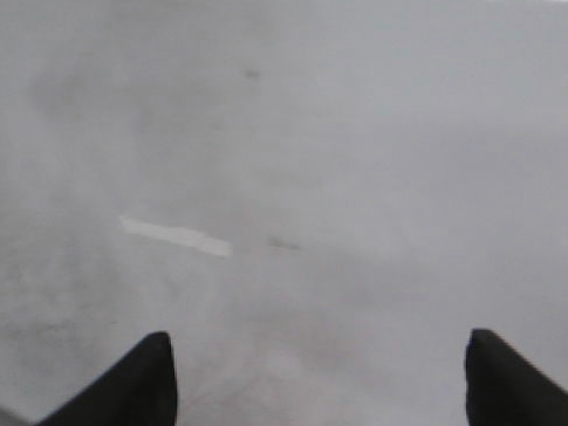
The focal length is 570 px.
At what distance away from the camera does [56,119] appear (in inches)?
14.05

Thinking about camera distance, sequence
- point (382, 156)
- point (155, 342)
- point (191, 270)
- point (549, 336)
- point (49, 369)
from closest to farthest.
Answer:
1. point (155, 342)
2. point (549, 336)
3. point (382, 156)
4. point (191, 270)
5. point (49, 369)

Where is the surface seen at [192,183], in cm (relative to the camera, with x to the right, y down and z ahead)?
(-5.0, -1.6, 31.6)

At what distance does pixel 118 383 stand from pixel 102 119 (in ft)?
0.876

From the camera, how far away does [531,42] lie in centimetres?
24.8

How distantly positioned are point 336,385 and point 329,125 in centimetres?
12.7

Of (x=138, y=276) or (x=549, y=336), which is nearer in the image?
(x=549, y=336)

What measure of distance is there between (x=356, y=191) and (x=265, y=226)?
0.052 m

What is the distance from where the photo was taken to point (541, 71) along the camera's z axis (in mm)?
245

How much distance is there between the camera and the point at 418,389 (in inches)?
10.14

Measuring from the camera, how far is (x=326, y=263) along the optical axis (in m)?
0.280

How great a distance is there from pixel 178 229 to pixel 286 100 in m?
0.092

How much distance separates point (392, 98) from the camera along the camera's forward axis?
0.273 m

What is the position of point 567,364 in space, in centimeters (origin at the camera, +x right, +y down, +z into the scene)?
(11.8, 6.3, 23.3)

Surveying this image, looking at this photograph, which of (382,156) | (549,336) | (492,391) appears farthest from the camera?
(382,156)

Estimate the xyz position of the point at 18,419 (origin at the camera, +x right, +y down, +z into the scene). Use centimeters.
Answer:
(-15.2, 11.9, 34.3)

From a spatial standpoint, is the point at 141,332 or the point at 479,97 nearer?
the point at 479,97

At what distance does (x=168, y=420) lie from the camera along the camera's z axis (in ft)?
0.341

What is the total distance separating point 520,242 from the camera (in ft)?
0.800

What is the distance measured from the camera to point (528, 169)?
244 mm

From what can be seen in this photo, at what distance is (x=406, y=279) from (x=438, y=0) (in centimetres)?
13.1

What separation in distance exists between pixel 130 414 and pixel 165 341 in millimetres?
28

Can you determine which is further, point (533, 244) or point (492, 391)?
point (533, 244)
